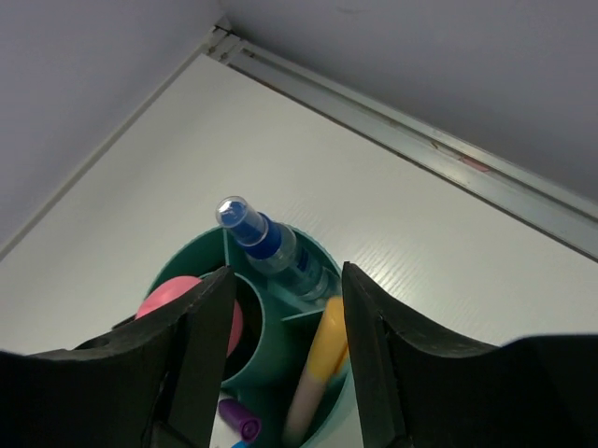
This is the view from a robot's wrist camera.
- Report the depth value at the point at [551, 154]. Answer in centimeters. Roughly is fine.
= 30
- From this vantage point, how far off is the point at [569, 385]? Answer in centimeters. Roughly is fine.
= 3
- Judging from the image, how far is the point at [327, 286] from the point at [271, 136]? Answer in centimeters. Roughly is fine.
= 22
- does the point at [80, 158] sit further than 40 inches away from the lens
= no
